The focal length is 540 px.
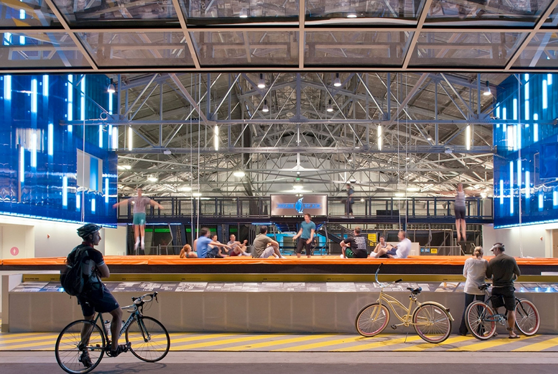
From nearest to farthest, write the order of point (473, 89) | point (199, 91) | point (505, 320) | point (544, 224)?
point (505, 320) → point (199, 91) → point (544, 224) → point (473, 89)

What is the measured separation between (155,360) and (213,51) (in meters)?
4.36

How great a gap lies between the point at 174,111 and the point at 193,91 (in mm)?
2066

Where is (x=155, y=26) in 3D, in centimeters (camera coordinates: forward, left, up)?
(560, 129, 167)

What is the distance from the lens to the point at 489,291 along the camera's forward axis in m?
10.3

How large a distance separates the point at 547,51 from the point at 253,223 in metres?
26.3

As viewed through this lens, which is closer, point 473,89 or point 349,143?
point 473,89

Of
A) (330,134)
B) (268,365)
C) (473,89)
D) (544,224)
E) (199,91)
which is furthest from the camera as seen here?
(330,134)

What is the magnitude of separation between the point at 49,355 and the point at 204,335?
9.21 feet

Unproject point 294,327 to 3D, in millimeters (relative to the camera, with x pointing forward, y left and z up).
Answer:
(10148, -285, -2651)

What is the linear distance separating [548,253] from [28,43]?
817 inches

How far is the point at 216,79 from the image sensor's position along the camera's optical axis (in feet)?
78.0

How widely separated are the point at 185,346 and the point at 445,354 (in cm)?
414

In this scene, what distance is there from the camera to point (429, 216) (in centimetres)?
3070

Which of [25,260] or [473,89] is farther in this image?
[473,89]

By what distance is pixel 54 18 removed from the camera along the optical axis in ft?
18.2

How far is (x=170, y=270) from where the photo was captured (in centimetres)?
1122

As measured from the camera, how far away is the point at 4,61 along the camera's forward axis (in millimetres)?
6184

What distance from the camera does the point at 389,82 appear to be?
21.4 metres

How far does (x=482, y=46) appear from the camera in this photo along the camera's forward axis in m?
6.09

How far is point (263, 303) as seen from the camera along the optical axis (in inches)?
400

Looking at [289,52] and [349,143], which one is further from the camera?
[349,143]

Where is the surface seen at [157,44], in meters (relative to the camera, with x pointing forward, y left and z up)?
(6.17, 1.39, 1.63)
